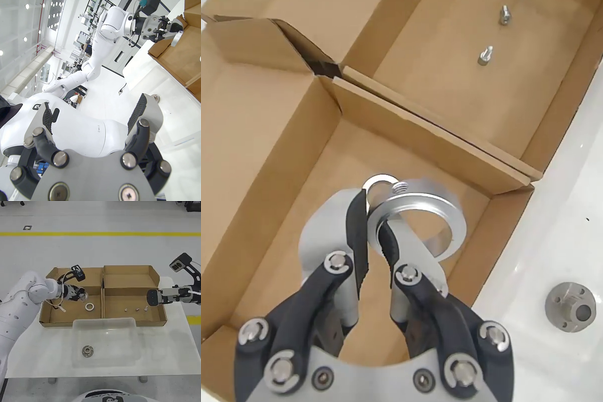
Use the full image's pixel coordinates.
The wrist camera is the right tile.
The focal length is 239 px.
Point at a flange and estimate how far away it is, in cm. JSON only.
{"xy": [569, 306], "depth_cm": 24.4}
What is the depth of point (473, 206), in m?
0.274
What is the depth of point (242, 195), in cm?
22.7
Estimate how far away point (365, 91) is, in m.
0.219
